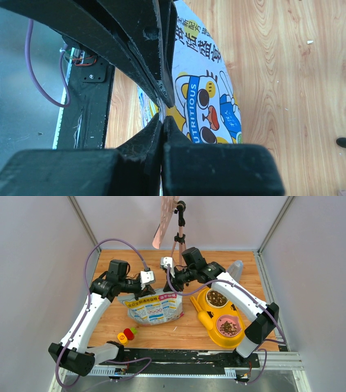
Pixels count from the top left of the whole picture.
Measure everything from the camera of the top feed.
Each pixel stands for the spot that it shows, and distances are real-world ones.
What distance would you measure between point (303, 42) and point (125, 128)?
46.4 centimetres

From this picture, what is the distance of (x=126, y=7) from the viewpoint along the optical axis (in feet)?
0.216

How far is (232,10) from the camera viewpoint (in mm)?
452

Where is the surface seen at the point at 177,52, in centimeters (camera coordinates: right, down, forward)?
(0.6, -4.8, 18.8)

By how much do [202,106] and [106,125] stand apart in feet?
0.978

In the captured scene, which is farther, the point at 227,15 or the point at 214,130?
the point at 227,15

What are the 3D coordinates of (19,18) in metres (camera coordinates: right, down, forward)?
(-0.474, -0.244, 0.542)

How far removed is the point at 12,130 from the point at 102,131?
0.818 ft

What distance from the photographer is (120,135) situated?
0.416 metres

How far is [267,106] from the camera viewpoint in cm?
38.5

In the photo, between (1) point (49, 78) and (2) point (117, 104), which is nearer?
(2) point (117, 104)

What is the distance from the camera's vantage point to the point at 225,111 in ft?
0.831

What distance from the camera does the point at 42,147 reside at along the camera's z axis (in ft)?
1.416

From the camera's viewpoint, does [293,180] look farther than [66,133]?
No

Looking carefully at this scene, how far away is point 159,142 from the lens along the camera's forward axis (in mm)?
96

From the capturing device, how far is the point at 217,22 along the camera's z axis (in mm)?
450

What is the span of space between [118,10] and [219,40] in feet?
1.349
